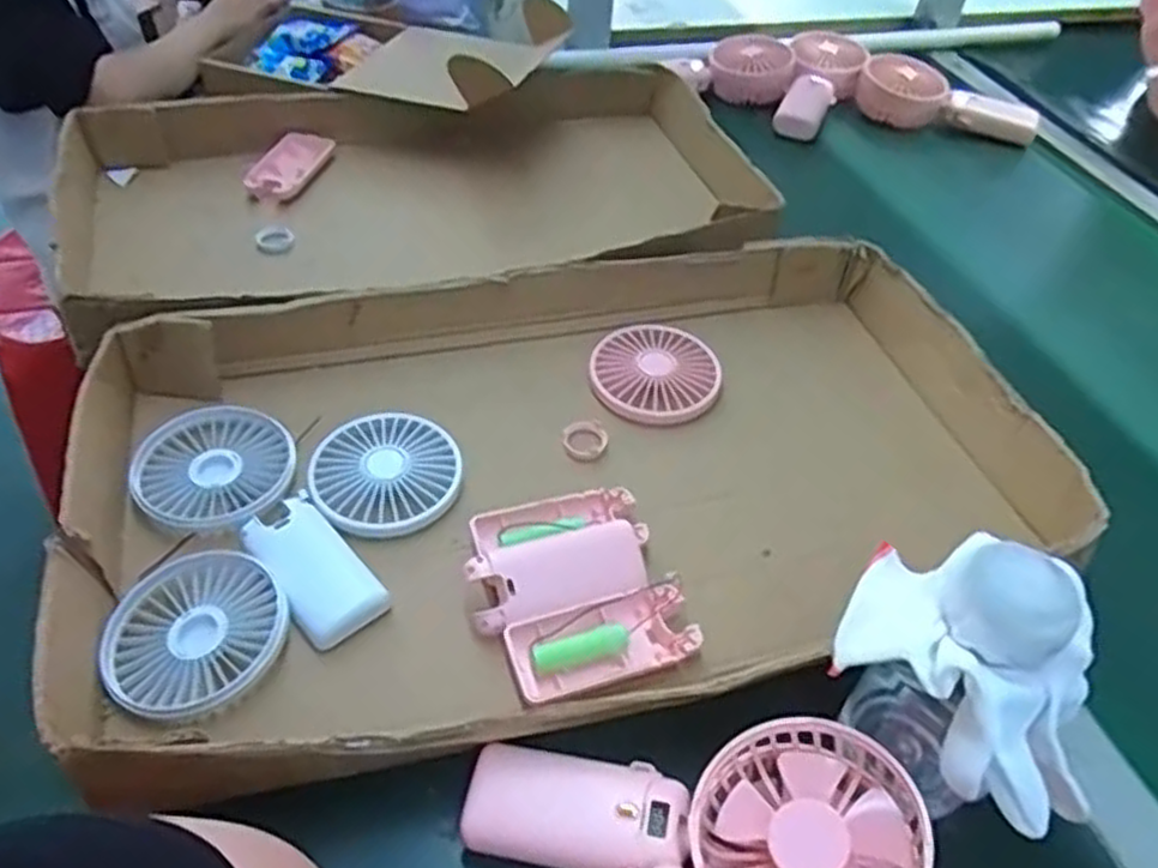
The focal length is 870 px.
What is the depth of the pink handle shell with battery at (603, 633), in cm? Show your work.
Endpoints: (515, 682), (699, 625)
Actual span ≈ 9.7 cm
Span in pixels = √((699 - 515)² + (682 - 625)²) = 193 px
Depth = focal length · actual span / span in pixels = 870 · 9.7 / 193 = 43.7 cm
